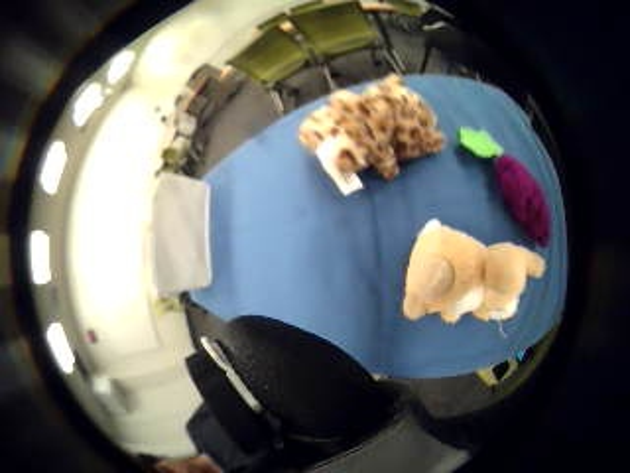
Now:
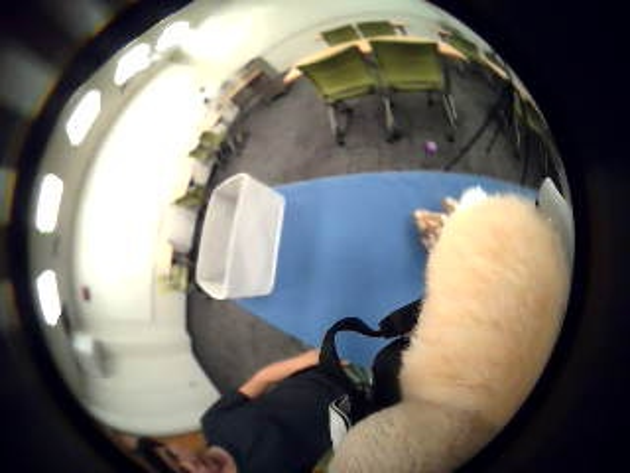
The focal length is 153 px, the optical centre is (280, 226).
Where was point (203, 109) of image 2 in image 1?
[162, 128]
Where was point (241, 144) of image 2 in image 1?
[203, 153]
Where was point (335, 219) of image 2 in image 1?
[245, 186]
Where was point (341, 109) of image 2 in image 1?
[286, 91]
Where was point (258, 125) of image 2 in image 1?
[216, 129]
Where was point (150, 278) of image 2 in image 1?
[147, 305]
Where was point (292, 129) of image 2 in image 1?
[245, 124]
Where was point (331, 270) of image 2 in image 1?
[248, 242]
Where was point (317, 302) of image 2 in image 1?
[244, 282]
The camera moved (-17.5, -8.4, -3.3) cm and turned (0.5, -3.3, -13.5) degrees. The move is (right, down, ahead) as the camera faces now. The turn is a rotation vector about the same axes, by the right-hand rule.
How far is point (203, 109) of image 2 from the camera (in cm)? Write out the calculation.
Same point in image 1: (162, 128)
Lens distortion: too large to triangulate
Estimated depth ≈ 234.8 cm
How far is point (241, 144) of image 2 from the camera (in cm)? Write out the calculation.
Same point in image 1: (203, 153)
Lens distortion: too large to triangulate
Estimated depth ≈ 234.1 cm
